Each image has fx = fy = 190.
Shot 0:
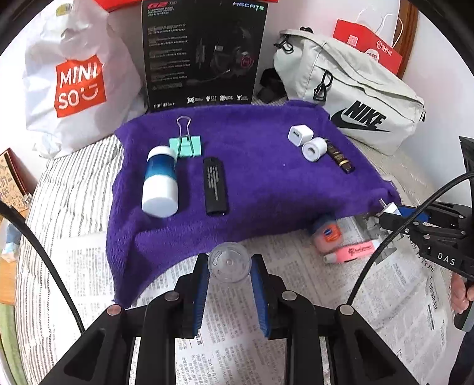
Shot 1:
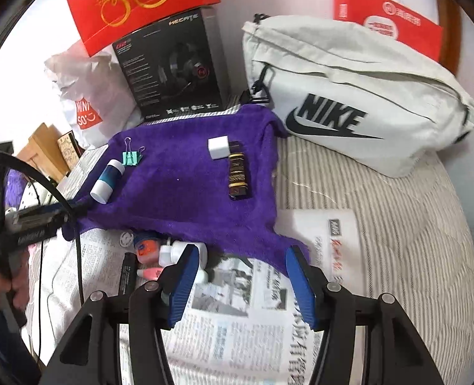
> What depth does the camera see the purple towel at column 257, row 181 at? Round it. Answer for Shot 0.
That's 23 cm.
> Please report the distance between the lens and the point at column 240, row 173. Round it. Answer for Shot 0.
Approximately 24 cm.
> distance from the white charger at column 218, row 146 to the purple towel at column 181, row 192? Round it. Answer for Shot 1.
Straight line: 8 cm.
